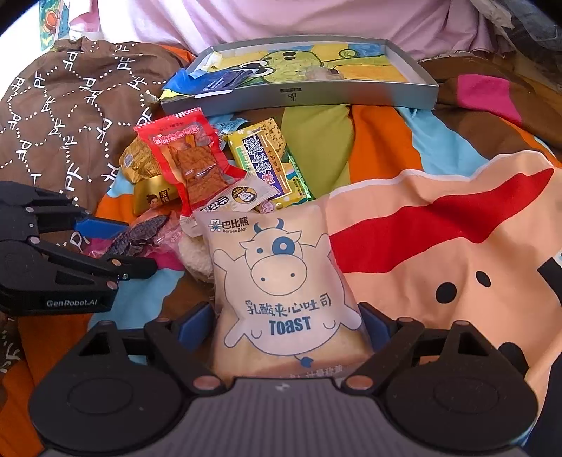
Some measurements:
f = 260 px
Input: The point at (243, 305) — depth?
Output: Roughly 12.2cm.
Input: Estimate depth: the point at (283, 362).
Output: About 10.4cm from the camera.
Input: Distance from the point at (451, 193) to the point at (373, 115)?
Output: About 12.7cm.
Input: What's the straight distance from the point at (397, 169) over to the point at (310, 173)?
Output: Roughly 8.3cm in a straight line.
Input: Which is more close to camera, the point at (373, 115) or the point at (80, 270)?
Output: Should be the point at (80, 270).
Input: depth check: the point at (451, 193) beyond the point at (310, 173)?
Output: No
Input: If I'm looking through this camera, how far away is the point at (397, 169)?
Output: The depth is 22.2cm.
